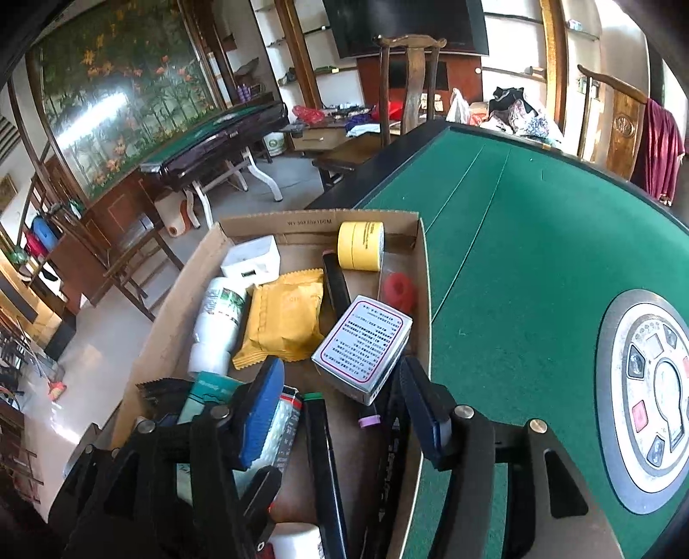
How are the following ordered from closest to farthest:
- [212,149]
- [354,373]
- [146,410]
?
1. [354,373]
2. [146,410]
3. [212,149]

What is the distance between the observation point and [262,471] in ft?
0.304

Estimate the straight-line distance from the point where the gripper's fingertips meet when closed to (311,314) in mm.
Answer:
56

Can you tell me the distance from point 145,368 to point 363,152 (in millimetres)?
1136

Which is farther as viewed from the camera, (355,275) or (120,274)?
(120,274)

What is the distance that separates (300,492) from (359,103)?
9.059 ft

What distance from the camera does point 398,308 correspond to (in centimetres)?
18.5

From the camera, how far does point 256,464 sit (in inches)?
4.34

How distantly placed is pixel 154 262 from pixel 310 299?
2143mm

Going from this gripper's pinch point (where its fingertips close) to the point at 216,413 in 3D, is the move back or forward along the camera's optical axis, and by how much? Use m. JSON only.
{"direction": "back", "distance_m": 0.056}

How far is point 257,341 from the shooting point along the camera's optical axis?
0.524 ft

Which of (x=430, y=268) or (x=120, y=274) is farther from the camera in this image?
(x=120, y=274)

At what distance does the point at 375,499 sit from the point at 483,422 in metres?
0.092

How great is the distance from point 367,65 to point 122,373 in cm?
296.5

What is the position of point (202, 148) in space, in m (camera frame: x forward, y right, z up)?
(1.105, -0.729, 0.754)

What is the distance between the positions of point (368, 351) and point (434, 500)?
104 millimetres

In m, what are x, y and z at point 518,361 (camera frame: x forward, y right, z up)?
(0.155, 0.127, -0.050)

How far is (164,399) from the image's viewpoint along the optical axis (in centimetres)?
13.3

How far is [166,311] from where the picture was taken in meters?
0.193

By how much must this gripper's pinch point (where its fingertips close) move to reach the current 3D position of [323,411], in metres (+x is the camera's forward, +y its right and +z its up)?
(0.016, -0.012, -0.034)

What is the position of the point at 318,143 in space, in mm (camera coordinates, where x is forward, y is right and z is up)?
(2156, -209, 1354)

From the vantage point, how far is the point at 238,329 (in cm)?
19.1

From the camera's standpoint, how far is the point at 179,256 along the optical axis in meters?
1.763

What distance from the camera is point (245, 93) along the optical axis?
2303mm

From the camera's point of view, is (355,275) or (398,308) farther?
(355,275)

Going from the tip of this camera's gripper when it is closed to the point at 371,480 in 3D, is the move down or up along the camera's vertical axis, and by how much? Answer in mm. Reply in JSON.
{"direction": "down", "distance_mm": 72}

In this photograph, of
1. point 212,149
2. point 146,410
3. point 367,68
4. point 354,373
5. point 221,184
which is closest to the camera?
point 354,373
